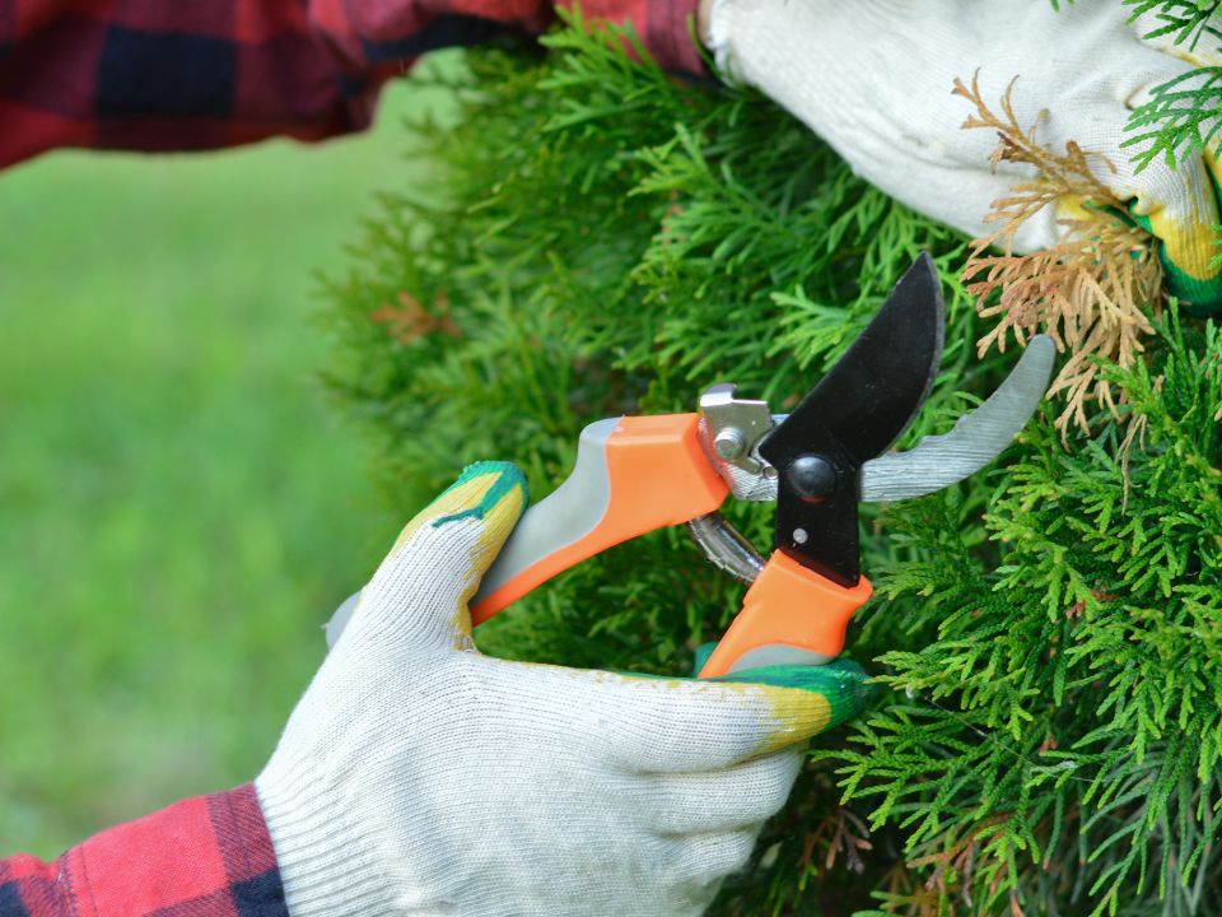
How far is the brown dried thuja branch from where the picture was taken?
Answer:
About 0.541 m
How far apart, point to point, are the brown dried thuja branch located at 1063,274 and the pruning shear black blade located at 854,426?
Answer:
About 0.065 m
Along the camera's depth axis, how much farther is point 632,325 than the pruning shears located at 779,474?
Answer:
About 0.114 m
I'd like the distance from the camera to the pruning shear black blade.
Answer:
About 0.537 m
